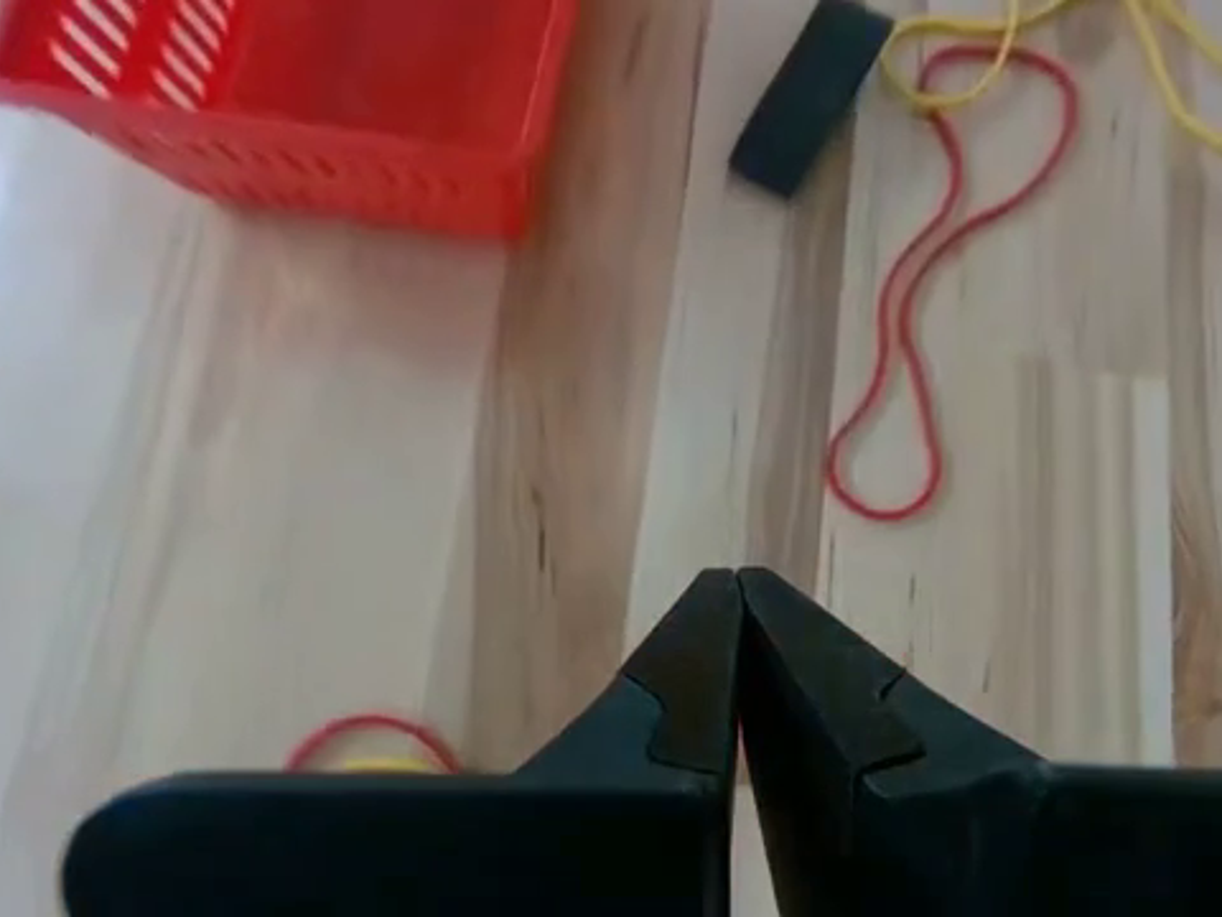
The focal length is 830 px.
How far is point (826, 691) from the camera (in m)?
0.071
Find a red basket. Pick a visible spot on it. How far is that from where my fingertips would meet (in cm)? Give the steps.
Where the fingertips would meet: at (743, 610), depth ≈ 11.0 cm
Red basket: at (286, 95), depth ≈ 22.1 cm
Ahead = object depth − fingertip depth = 22.1 − 11.0 = 11.1 cm
Right of the fingertips ≈ -11.3 cm
Down from the fingertips ≈ -11.9 cm
Distance = √(ahead² + right² + down²) = √(11.1² + (-11.3)² + (-11.9)²) = 19.8 cm
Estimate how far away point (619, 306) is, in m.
0.214
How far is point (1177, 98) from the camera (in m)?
0.234
